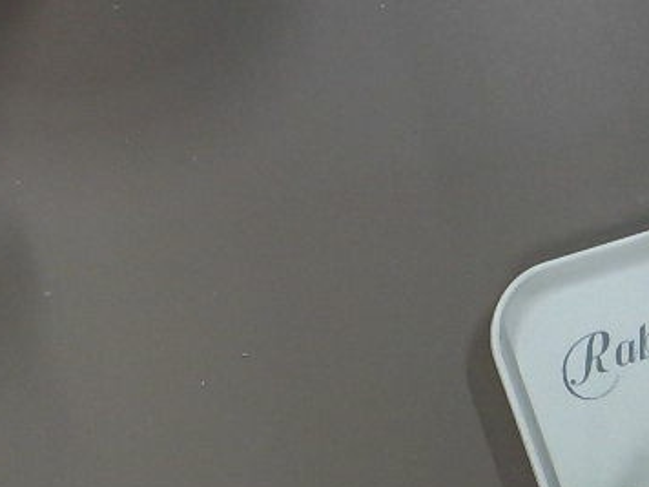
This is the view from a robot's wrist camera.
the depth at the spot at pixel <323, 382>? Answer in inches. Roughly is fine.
14 in
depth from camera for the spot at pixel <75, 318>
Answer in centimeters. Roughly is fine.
36 cm
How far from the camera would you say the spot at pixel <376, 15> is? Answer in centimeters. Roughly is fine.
41 cm
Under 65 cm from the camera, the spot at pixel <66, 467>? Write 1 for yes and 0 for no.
1
